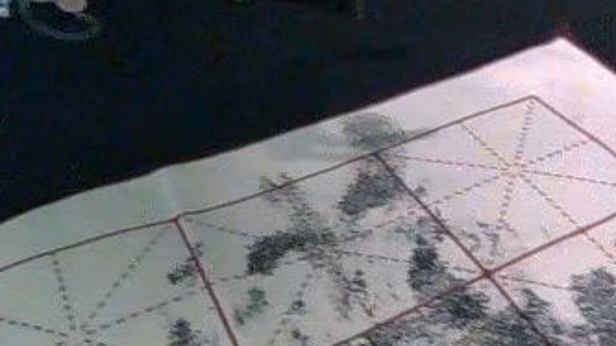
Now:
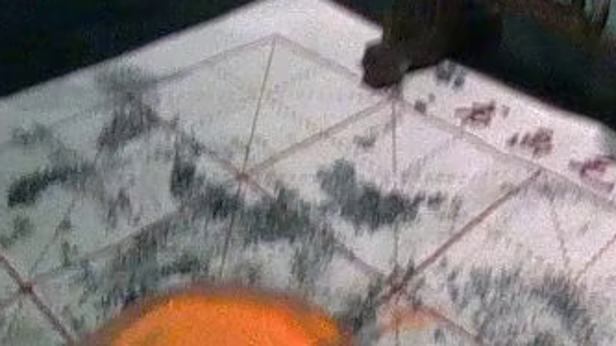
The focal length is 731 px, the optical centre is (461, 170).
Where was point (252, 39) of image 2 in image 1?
[508, 100]
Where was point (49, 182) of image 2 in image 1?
[287, 249]
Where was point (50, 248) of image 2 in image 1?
[281, 334]
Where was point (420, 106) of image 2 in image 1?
out of view
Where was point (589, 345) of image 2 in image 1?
out of view
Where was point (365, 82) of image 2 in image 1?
out of view
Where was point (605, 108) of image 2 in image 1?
out of view
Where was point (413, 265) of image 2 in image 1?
out of view
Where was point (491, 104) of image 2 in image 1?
out of view
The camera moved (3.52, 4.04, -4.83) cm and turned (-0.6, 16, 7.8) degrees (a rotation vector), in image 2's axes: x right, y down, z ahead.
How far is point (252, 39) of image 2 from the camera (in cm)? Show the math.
Match in image 1: (508, 100)
Lens distortion: small
Corrected for the turn = (508, 100) rotated by (0.6, -16, -7.8) degrees = (291, 99)
Shift in y = 99 − 39 = 60 px
Pixels from centre = 99 − 170 = -71 px
Depth = (focal length × move down − pixels from centre × move ahead) ÷ shift = (731 × 4.04 − (-71) × (-4.83)) ÷ 60 = (2953.24 − 342.93) ÷ 60 = 2610.31 ÷ 60 = 43.5 cm
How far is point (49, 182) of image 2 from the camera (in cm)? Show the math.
Match in image 1: (287, 249)
Lens distortion: small
Corrected for the turn = (287, 249) rotated by (0.6, -16, -7.8) degrees = (64, 290)
Shift in y = 290 − 182 = 108 px
Pixels from centre = 290 − 170 = 120 px
Depth = (focal length × move down − pixels from centre × move ahead) ÷ shift = (731 × 4.04 − 120 × (-4.83)) ÷ 108 = (2953.24 − (-579.6)) ÷ 108 = 3532.84 ÷ 108 = 32.7 cm
